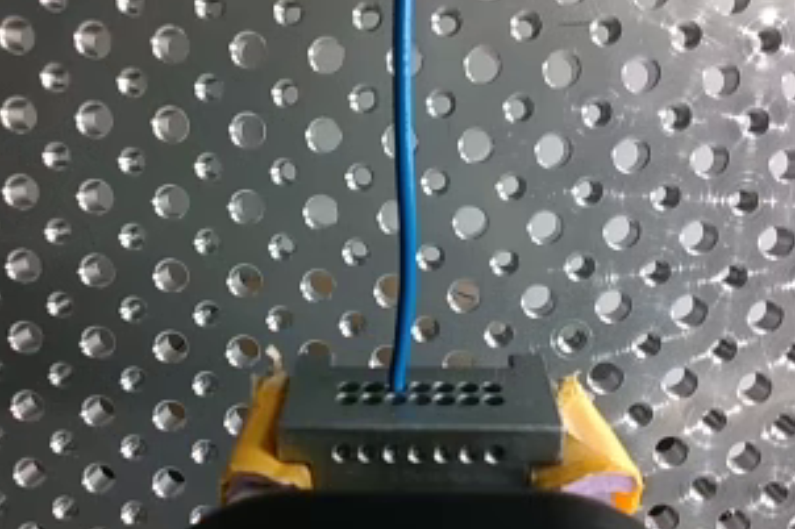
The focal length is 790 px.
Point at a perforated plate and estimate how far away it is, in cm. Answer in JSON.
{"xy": [119, 164], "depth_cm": 21.1}
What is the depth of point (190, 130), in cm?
20.8
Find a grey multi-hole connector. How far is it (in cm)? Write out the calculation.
Location: (461, 432)
Opposite edges: (280, 425), (559, 421)
Apparent size = sqrt((559 - 280)^2 + (425 - 421)^2) = 279 px
Physical size: about 3.9 cm
Distance = focal length * physical size / apparent size = 790 * 3.9 / 279 = 11.0 cm
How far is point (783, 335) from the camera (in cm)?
21.5
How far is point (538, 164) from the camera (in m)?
0.21
